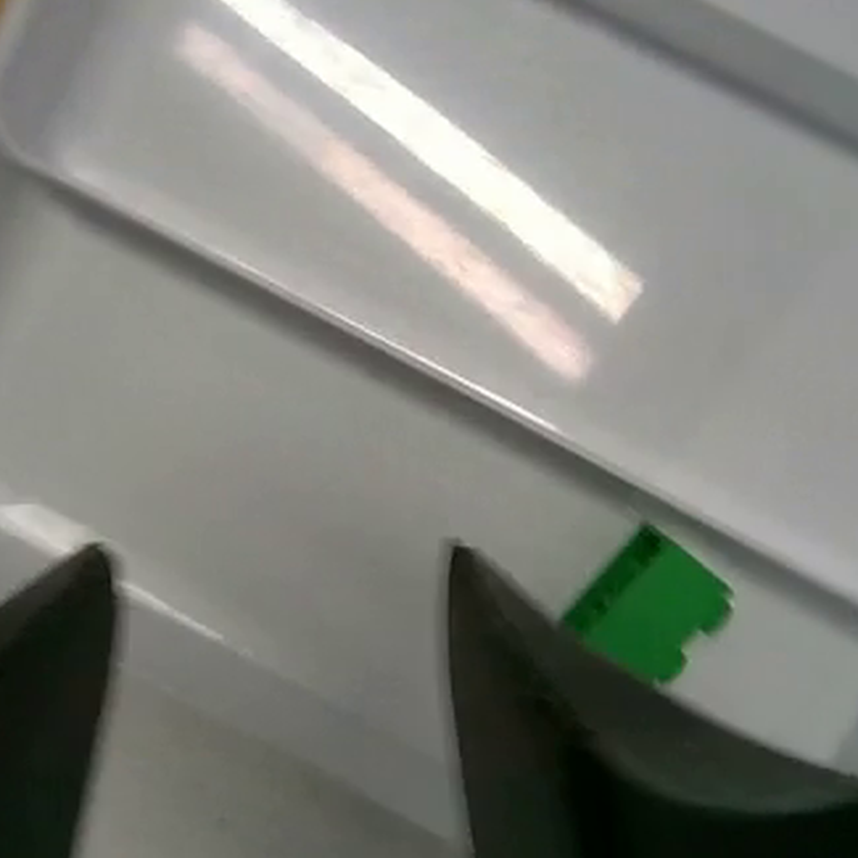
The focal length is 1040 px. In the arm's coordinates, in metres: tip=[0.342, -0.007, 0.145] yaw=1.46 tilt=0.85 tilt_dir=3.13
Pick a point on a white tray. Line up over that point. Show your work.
White tray: pixel (341, 254)
Going straight down, the gripper lands at: (351, 494)
Offset right in the picture ≈ -0.003 m
Offset up in the picture ≈ 0.065 m
Picture right, in the arm's axes = (cos(yaw), sin(yaw)) = (cos(1.46), sin(1.46)) = (0.111, 0.994)
Picture up, in the arm's axes = (-sin(yaw), cos(yaw)) = (-0.994, 0.111)
Move = offset right × picture right + offset up × picture up = -0.003 × (0.111, 0.994) + 0.065 × (-0.994, 0.111) = (-0.065, 0.004) m
New position = tip + move = (0.342, -0.007) + (-0.065, 0.004) = (0.277, -0.003) m
Distance to move = √((-0.065)² + 0.004²) = 0.065 m
Lined up before moving (within 0.02 m)? 0.065 ≥ 0.02, so no
